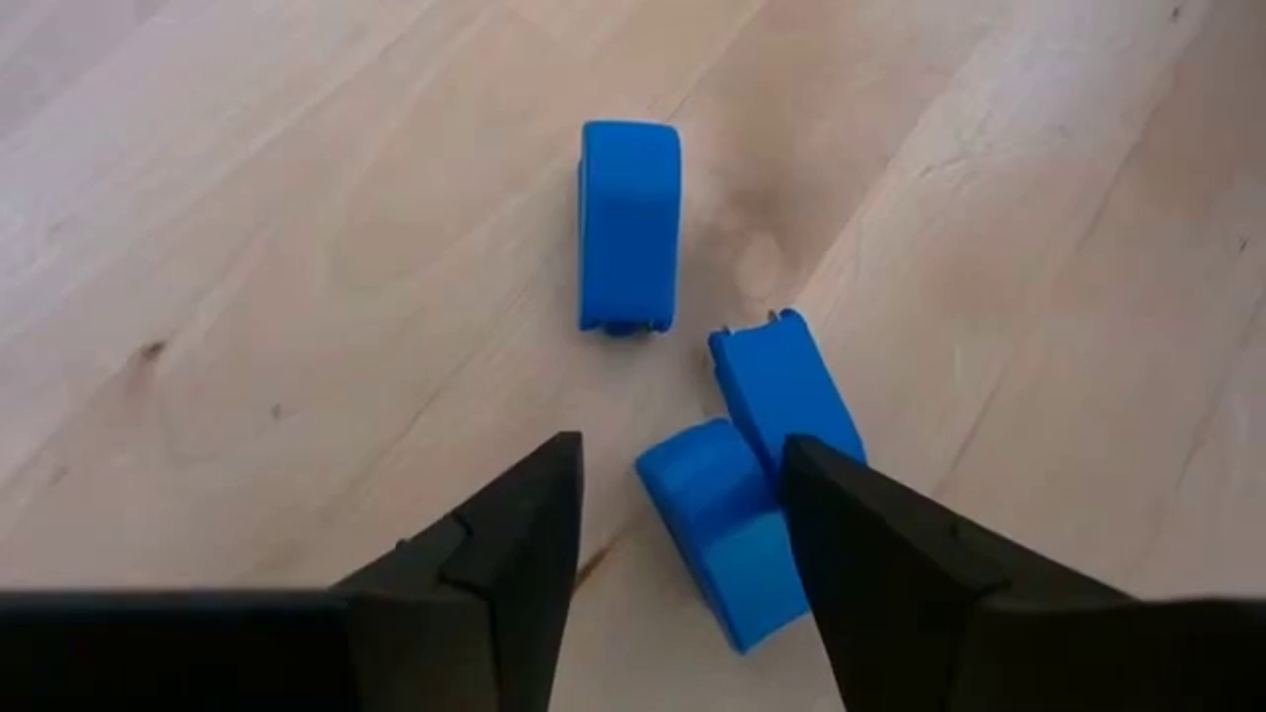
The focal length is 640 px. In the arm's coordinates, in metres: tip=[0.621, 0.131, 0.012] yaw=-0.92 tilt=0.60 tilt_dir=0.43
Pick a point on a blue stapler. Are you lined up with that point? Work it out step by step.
Blue stapler: pixel (742, 465)
Going straight down, the gripper lands at: (694, 466)
Error right in the picture: about 0.008 m
Error up in the picture: about 0.000 m
Picture right, in the arm's axes = (cos(yaw), sin(yaw)) = (cos(-0.92), sin(-0.92)) = (0.606, -0.796)
Picture up, in the arm's axes = (-sin(yaw), cos(yaw)) = (0.796, 0.606)
Move = error right * picture right + error up * picture up = 0.008 * (0.606, -0.796) + 0.000 * (0.796, 0.606) = (0.005, -0.006) m
New position = tip + move = (0.621, 0.131) + (0.005, -0.006) = (0.626, 0.125) m
Distance to move = sqrt(0.005^2 + (-0.006)^2) = 0.008 m
Lined up (within 0.02 m)? 0.008 < 0.02, so yes
